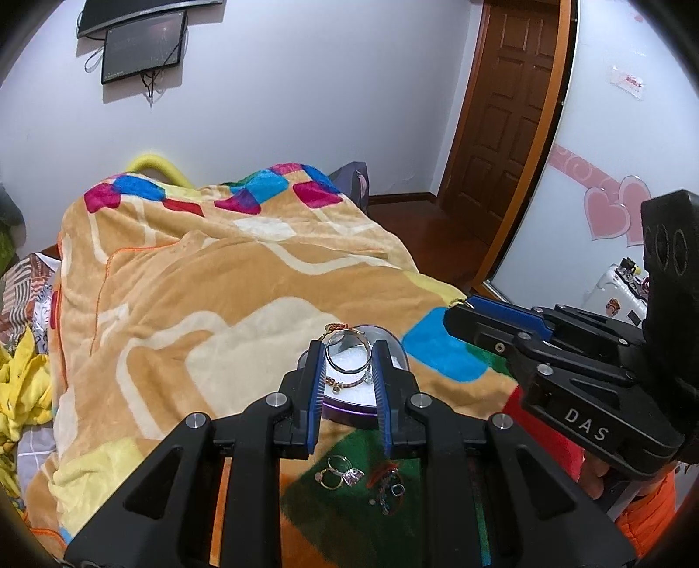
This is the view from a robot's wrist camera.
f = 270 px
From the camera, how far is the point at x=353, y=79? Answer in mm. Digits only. 1233
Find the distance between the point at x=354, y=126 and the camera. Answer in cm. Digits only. 146.1
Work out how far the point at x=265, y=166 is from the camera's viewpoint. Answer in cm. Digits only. 134.8
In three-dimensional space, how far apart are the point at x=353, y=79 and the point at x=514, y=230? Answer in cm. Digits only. 120.1
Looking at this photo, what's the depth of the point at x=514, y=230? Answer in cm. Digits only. 105.3
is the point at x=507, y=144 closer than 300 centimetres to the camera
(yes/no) Yes.
